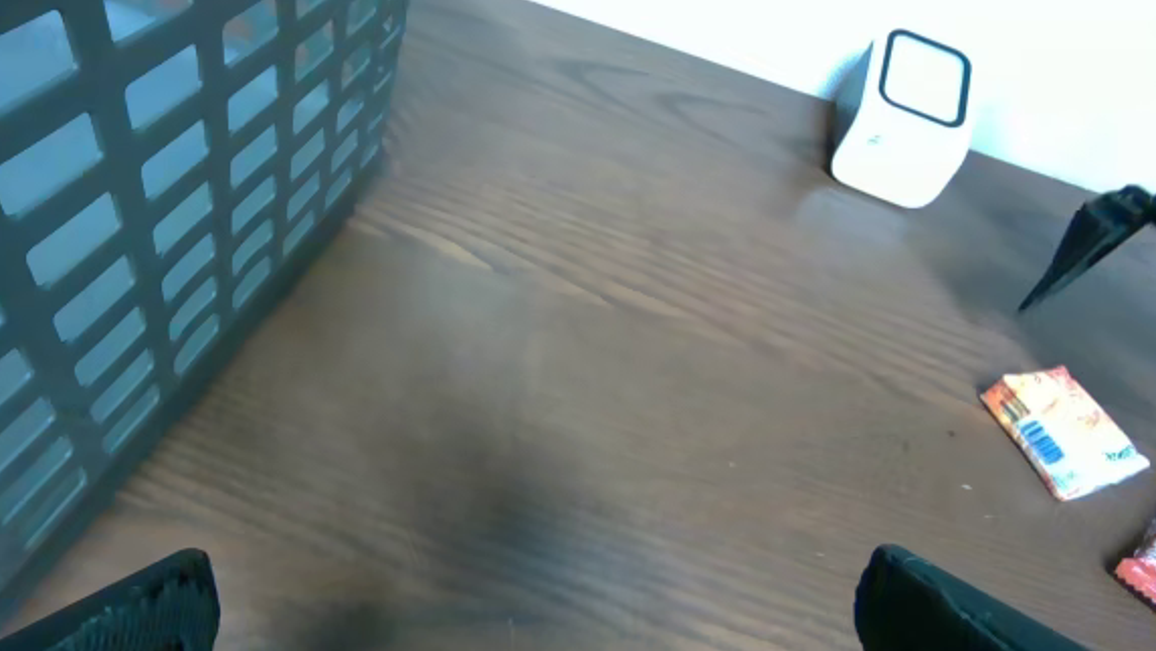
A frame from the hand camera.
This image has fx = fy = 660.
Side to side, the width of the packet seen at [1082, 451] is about forty-seven millimetres.
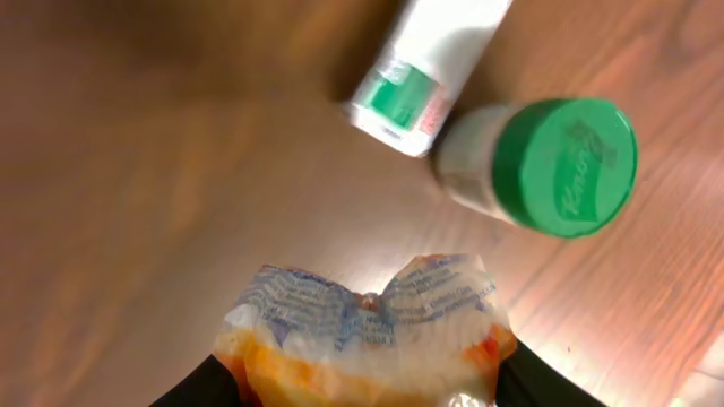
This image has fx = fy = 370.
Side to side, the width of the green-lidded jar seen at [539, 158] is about fifty-six millimetres.
